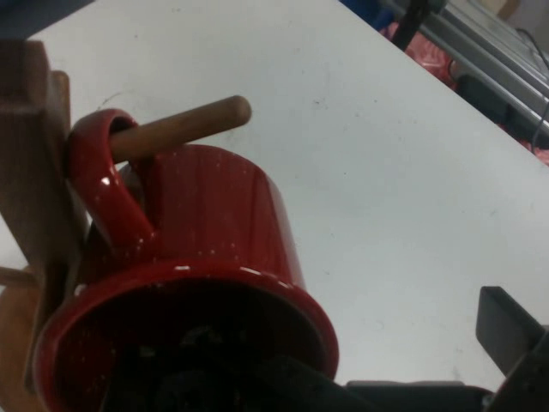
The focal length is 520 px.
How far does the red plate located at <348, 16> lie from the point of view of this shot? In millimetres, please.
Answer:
This photo doesn't show any red plate.
Estimate how far pixel <80, 238> lies from the red enamel mug located at <207, 258> in the physical scene. In millimetres, please.
Answer:
69 millimeters
